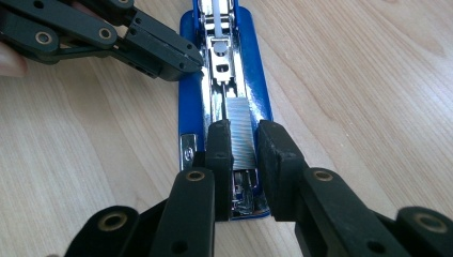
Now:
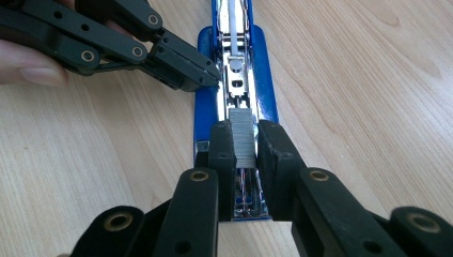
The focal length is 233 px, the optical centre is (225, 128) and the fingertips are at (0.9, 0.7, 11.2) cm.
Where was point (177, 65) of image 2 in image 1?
[153, 49]
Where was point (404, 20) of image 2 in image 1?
out of view
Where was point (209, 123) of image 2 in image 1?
[195, 115]
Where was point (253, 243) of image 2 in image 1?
[248, 243]
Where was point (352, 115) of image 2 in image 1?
[350, 99]
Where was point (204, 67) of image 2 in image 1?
[184, 51]
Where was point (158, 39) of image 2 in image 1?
[130, 20]
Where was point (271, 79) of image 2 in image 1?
[262, 65]
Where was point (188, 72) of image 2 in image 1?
[166, 56]
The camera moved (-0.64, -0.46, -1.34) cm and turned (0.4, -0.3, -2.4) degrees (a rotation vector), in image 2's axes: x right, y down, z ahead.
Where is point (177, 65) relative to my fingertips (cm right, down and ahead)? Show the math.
Match in image 1: (153, 49)
Lens distortion: small
Corrected for the turn = (153, 49) rotated by (-0.4, 0.3, 2.4) degrees = (158, 48)
Shift in x = 158 − 177 = -19 px
Pixels from centre = 158 − 225 = -67 px
Depth = (focal length × move right − pixels from centre × move ahead) / shift = (233 × (-0.64) − (-67) × (-1.34)) / (-19) = (-149.12 − 89.78) / (-19) = -238.9 / (-19) = 12.6 cm
Right of the camera = (x − centre x) × depth / focal length = (177 − 225) × 12.6 / 233 = -2.6 cm
Down from the camera = (y − centre y) × depth / focal length = (65 − 128) × 12.6 / 233 = -3.4 cm
From the fingertips = (right, down, depth) − fingertips = (-2.6, -3.4, 12.6) − (0.9, 0.7, 11.2) = (-3.5, -4.1, 1.4) cm
Between the fingers? no
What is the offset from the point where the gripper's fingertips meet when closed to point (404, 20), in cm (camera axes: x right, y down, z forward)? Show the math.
Match in image 1: out of view, so can't triangulate
Depth ≈ 18.2 cm
Right of the camera = (x − centre x) × depth / focal length = (404 − 225) × 18.2 / 233 = 14.0 cm
Down from the camera = (y − centre y) × depth / focal length = (20 − 128) × 18.2 / 233 = -8.4 cm
From the fingertips = (right, down, depth) − fingertips = (14.0, -8.4, 18.2) − (0.9, 0.7, 11.2) = (13.1, -9.1, 7.0) cm
Between the fingers? no
